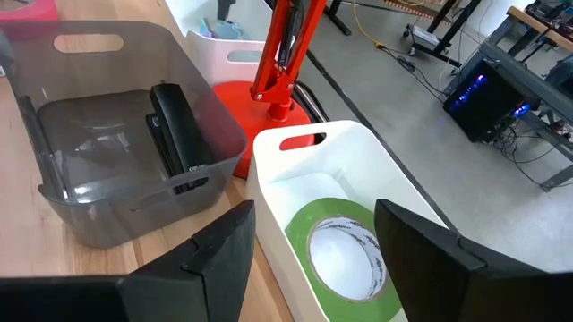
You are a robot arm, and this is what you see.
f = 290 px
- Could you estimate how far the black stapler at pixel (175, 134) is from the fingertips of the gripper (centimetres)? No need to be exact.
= 20
